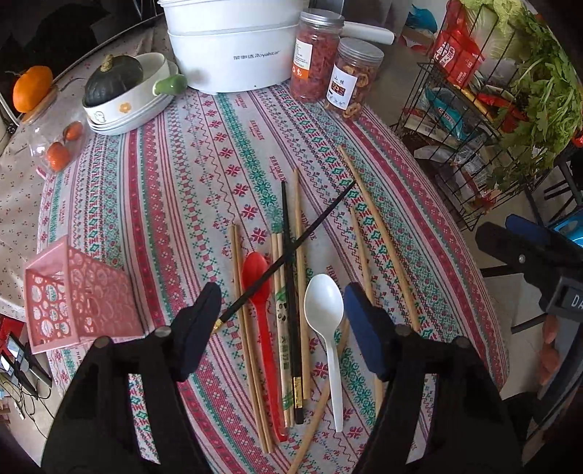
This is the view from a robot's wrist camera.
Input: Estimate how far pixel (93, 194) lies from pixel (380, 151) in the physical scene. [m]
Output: Just about 0.395 m.
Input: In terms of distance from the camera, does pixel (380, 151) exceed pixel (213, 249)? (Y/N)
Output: Y
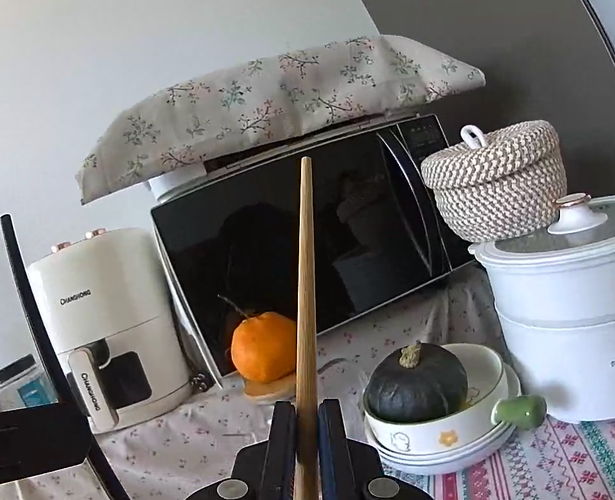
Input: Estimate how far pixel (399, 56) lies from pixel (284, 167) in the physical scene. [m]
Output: Just about 0.253 m.
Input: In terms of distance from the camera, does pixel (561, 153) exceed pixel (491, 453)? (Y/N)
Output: Y
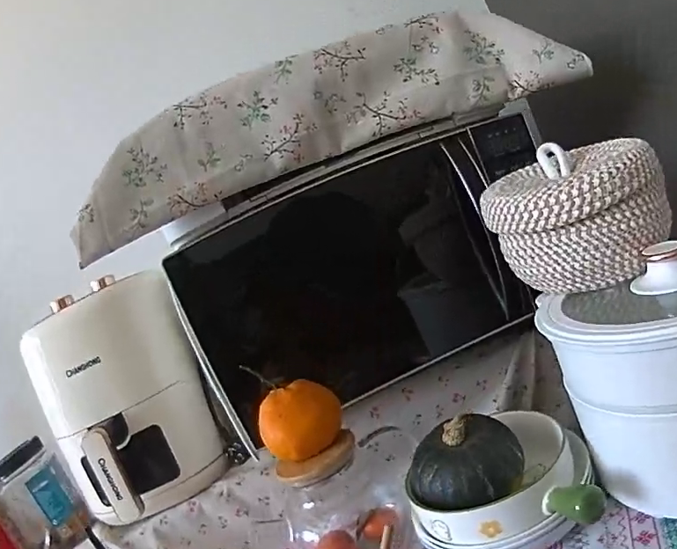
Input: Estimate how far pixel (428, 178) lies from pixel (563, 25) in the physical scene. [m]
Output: Just about 0.373 m.
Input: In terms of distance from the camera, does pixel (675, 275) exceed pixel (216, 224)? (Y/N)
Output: N
